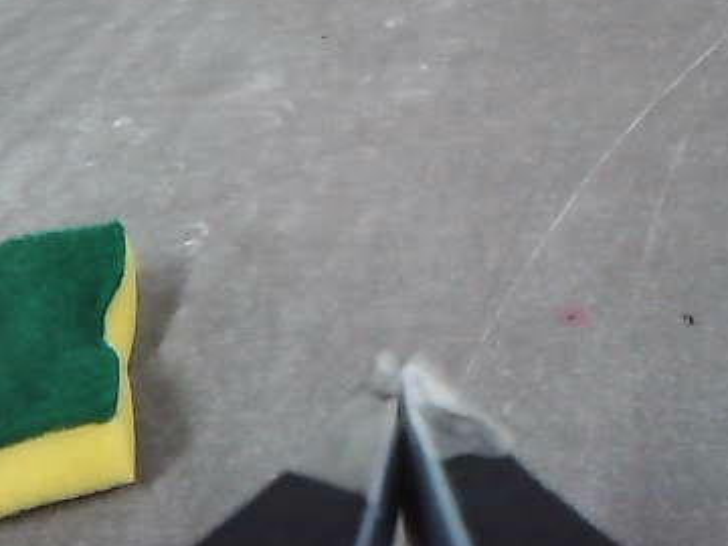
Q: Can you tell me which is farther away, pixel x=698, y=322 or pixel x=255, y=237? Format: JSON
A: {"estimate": "pixel x=255, y=237"}
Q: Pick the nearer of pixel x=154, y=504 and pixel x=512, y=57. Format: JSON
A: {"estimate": "pixel x=154, y=504"}
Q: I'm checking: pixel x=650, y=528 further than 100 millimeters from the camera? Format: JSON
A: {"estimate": true}
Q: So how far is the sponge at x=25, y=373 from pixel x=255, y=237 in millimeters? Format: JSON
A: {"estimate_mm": 118}
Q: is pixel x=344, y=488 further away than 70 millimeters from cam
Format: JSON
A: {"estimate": true}
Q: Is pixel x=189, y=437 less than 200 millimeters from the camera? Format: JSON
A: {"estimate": false}
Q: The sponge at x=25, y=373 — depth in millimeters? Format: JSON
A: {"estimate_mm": 281}
